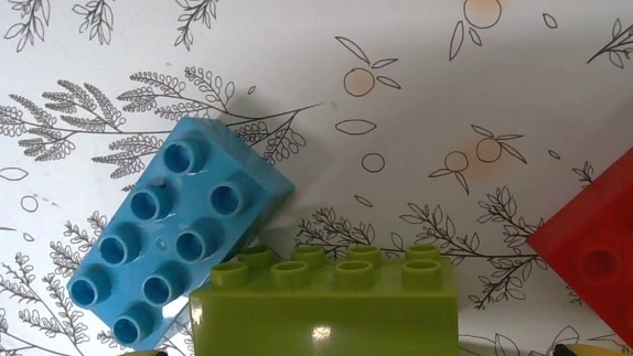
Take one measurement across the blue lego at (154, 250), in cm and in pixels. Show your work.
True span ≈ 6.5 cm
Opposite edges: (97, 316), (246, 145)
Span in the image = √((246 - 97)² + (316 - 145)²) = 227 px
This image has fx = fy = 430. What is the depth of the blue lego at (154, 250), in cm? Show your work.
Distance = focal length × true span / span in the image = 430 × 6.5 / 227 = 12.3 cm
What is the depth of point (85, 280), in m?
0.12
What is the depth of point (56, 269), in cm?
14.5
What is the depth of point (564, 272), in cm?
10.0
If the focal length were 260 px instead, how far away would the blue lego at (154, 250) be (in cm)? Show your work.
Distance = focal length × true span / span in the image = 260 × 6.5 / 227 = 7.4 cm
